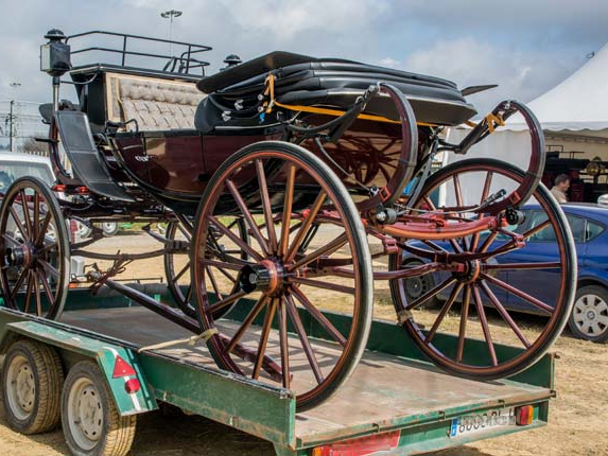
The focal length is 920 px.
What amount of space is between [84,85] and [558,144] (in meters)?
14.0

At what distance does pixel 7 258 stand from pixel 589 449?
15.3ft

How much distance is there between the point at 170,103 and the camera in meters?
8.01

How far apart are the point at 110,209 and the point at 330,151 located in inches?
92.0

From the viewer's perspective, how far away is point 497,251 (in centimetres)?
574

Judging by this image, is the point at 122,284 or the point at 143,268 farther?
the point at 143,268

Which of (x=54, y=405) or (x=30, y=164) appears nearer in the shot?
(x=54, y=405)

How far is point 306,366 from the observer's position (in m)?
6.00

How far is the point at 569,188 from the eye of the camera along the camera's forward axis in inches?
693

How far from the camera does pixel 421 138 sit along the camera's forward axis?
5.80m

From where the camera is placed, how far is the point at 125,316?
7.94 meters

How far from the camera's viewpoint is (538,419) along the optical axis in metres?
5.42

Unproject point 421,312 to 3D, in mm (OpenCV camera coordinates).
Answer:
(1528, 1096, 12050)

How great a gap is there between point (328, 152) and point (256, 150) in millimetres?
745

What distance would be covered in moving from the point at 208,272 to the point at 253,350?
2.36 meters

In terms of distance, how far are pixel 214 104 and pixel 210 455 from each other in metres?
2.22

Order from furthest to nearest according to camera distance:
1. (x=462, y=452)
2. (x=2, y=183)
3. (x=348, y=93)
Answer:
(x=2, y=183) > (x=462, y=452) > (x=348, y=93)

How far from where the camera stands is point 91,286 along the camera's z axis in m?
7.51

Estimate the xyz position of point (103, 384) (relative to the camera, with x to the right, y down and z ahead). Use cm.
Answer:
(-116, 91, 527)

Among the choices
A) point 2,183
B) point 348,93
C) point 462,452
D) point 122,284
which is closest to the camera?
point 348,93

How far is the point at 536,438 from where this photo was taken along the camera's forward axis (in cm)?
642

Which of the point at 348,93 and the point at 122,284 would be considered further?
the point at 122,284

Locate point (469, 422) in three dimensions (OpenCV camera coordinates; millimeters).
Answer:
(897, 1056, 5042)
